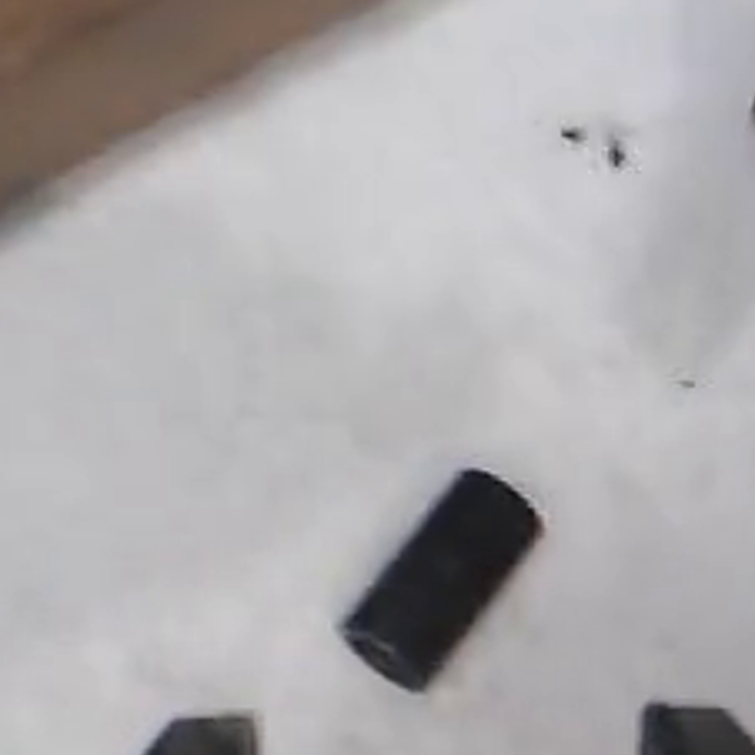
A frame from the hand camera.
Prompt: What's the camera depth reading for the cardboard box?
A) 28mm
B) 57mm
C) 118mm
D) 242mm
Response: D

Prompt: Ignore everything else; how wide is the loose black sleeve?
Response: 17mm

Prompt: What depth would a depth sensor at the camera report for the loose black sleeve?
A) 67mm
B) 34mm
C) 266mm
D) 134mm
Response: C

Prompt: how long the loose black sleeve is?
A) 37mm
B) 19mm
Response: A

